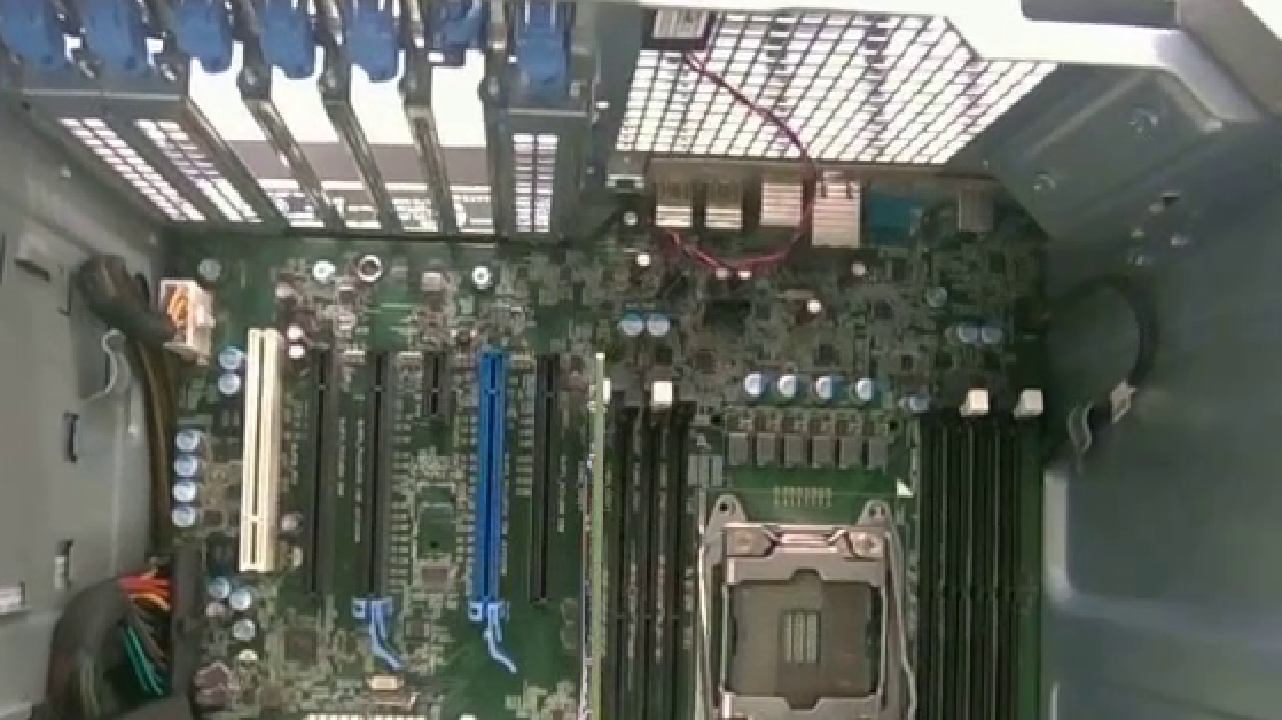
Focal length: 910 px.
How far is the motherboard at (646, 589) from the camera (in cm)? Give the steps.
Physical size ≈ 30.3 cm
Edges: (207, 589), (1035, 589)
Size in pixels = 1035 − 207 = 828 px
Depth = focal length × physical size ÷ size in pixels = 910 × 30.3 ÷ 828 = 33.3 cm
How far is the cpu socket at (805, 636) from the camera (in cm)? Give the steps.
Physical size ≈ 7.7 cm
Edges: (698, 636), (902, 636)
Size in pixels = 902 − 698 = 204 px
Depth = focal length × physical size ÷ size in pixels = 910 × 7.7 ÷ 204 = 34.3 cm
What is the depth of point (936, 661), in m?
0.332
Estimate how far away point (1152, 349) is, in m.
0.280
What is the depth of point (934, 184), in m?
0.314
